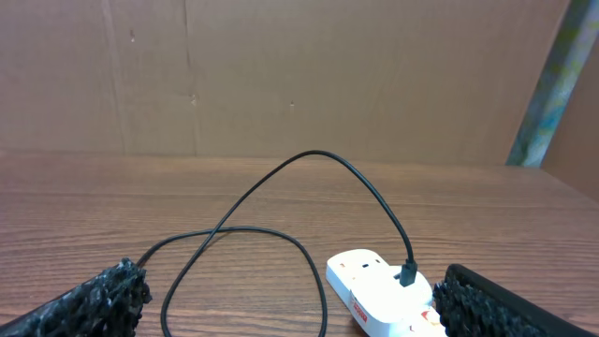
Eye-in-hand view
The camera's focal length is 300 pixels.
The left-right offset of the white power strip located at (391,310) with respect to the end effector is 7.6 centimetres to the right.
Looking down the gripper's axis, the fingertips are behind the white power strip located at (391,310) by 10.3 centimetres.
